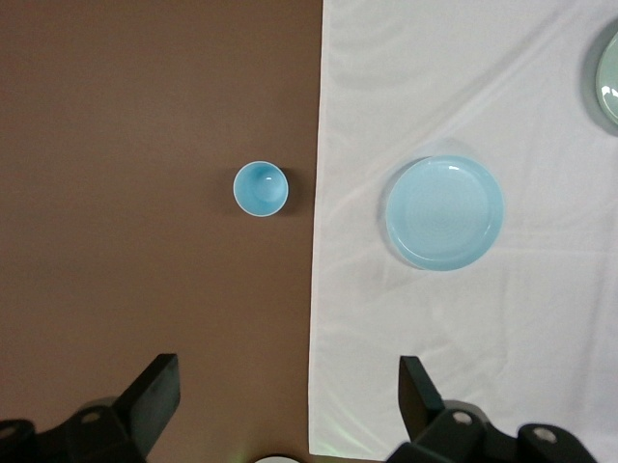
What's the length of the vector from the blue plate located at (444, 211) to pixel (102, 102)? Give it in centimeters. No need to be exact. 56cm
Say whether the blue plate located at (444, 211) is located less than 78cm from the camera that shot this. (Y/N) Y
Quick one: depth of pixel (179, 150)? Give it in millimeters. 592mm
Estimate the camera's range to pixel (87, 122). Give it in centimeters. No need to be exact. 58cm
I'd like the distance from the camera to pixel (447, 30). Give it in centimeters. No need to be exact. 55cm
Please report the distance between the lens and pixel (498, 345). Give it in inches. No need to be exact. 25in
